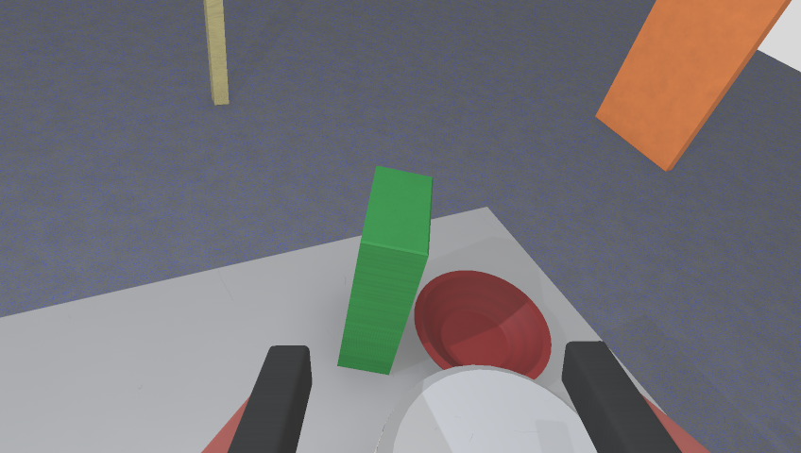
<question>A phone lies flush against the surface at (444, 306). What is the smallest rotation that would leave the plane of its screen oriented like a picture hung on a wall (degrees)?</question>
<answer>48 degrees.</answer>
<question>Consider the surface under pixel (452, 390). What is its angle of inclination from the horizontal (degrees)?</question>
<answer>0 degrees.</answer>
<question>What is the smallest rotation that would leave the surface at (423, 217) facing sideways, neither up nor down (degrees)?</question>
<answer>90 degrees.</answer>
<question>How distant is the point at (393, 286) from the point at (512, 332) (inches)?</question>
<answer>5 inches.</answer>
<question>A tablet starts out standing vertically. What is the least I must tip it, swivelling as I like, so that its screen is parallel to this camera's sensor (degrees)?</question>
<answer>43 degrees.</answer>
